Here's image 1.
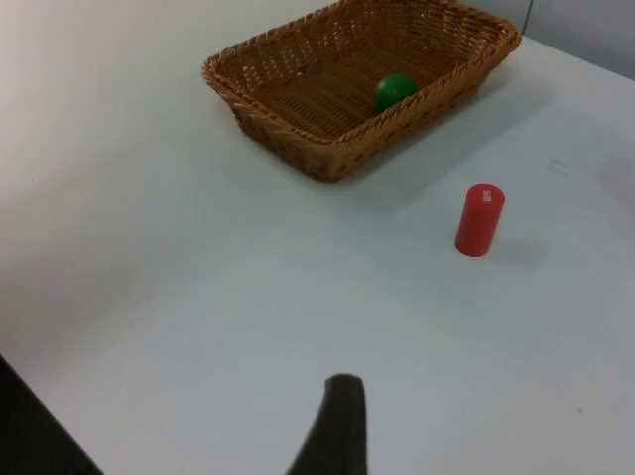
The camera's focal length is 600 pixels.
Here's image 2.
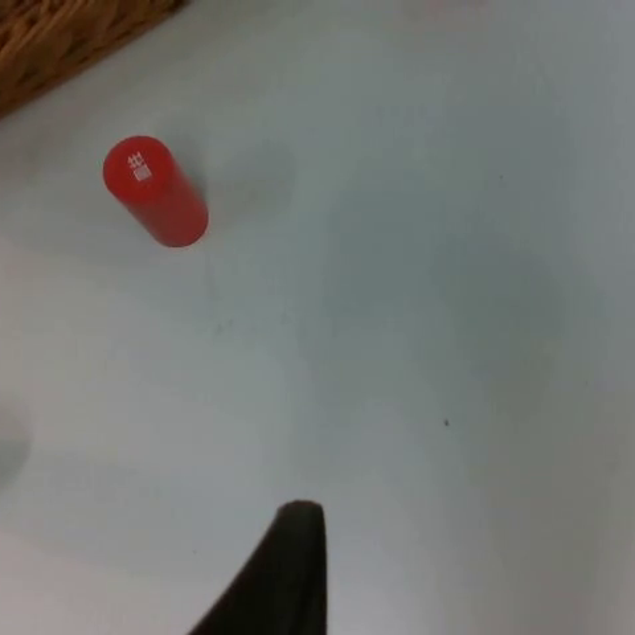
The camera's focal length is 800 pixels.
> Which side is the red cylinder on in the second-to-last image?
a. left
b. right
b
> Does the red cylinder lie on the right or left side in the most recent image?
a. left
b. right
a
